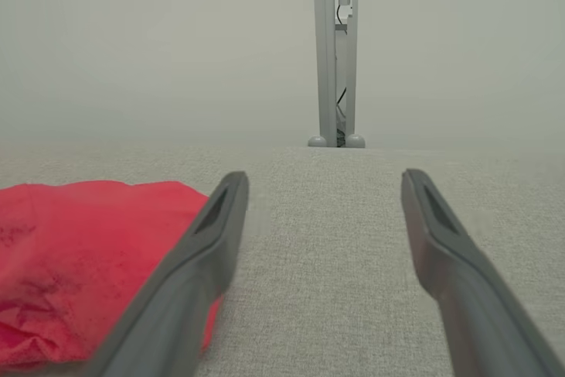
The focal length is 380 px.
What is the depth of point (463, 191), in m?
0.37
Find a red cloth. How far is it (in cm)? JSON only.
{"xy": [8, 279], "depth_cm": 19.2}
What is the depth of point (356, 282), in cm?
26.2
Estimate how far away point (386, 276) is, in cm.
26.7
